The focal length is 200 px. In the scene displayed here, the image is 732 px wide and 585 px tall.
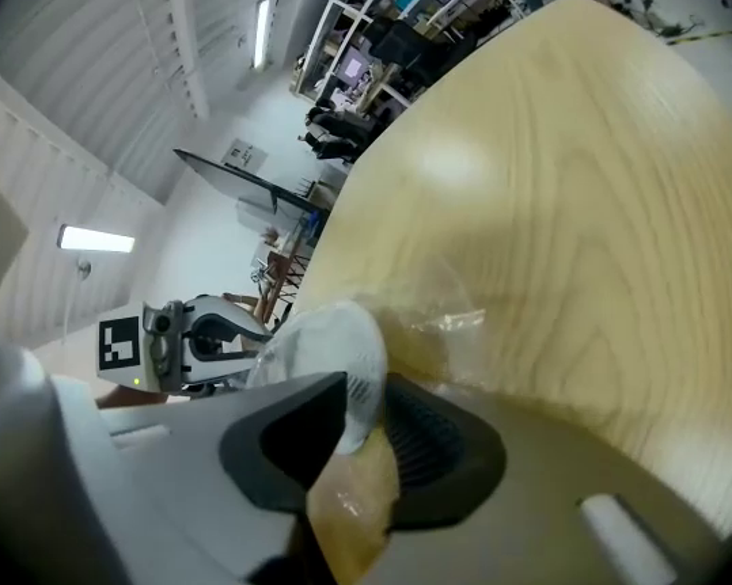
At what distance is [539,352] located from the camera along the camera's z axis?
6.5cm

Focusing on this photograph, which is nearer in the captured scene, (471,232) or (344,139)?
(471,232)

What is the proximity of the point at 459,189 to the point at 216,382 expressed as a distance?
11.20 inches

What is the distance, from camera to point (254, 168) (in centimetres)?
251.4

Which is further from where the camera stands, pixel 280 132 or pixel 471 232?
pixel 280 132

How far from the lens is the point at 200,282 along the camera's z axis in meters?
2.524

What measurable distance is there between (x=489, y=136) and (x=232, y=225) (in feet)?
11.056

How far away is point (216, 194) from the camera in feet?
8.105

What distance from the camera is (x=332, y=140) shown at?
2.066 meters

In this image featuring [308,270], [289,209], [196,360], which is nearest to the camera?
[196,360]

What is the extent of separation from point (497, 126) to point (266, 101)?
14.049 feet

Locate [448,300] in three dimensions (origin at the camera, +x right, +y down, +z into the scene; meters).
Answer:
(0.049, 0.005, 0.116)

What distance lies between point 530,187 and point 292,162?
3.544 metres

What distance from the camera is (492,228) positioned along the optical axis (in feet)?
0.335

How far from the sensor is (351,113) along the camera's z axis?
1766 millimetres

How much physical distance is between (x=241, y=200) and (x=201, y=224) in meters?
1.083

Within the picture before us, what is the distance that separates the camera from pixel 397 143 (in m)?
0.292

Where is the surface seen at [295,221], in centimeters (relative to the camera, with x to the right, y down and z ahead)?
(-83.8, -82.4, 225.8)

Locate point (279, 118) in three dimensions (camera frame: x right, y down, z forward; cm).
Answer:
(-146.9, -285.6, 257.4)

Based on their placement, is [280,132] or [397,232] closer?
[397,232]

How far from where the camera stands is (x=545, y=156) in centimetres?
7.7

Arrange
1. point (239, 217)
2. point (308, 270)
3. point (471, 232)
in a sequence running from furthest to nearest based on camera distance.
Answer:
point (239, 217), point (308, 270), point (471, 232)

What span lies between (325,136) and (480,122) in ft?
8.189
